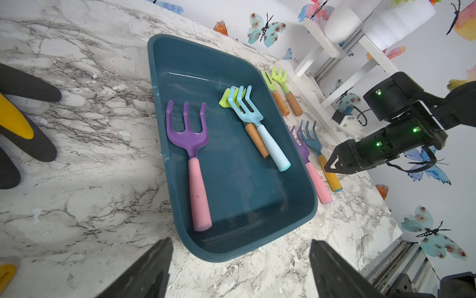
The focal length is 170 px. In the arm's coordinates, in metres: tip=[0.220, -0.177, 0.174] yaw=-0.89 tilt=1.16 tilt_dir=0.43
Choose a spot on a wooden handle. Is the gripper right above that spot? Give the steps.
Wooden handle: at (250, 128)
Where the gripper would land: (193, 260)
Offset right in the picture ~ 0.100 m
Offset up in the picture ~ 0.239 m
Picture right, in the arm's axes = (cos(yaw), sin(yaw)) = (cos(-0.89), sin(-0.89)) = (0.629, -0.777)
Picture up, in the arm's axes = (-sin(yaw), cos(yaw)) = (0.777, 0.629)
Move = offset right * picture right + offset up * picture up = 0.100 * (0.629, -0.777) + 0.239 * (0.777, 0.629) = (0.249, 0.073) m
Target = tip + move = (0.220, -0.177) + (0.249, 0.073) = (0.469, -0.104) m
Length of the move = sqrt(0.249**2 + 0.073**2) = 0.259 m
Lined up (within 0.02 m)? 0.259 >= 0.02, so no
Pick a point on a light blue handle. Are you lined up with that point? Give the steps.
Light blue handle: at (276, 153)
Where the gripper would land: (193, 260)
Offset right in the picture ~ 0.146 m
Offset up in the picture ~ 0.179 m
Picture right, in the arm's axes = (cos(yaw), sin(yaw)) = (cos(-0.89), sin(-0.89)) = (0.629, -0.777)
Picture up, in the arm's axes = (-sin(yaw), cos(yaw)) = (0.777, 0.629)
Move = offset right * picture right + offset up * picture up = 0.146 * (0.629, -0.777) + 0.179 * (0.777, 0.629) = (0.231, -0.001) m
Target = tip + move = (0.220, -0.177) + (0.231, -0.001) = (0.451, -0.178) m
Length of the move = sqrt(0.231**2 + (-0.001)**2) = 0.231 m
Lined up (within 0.02 m)? 0.231 >= 0.02, so no
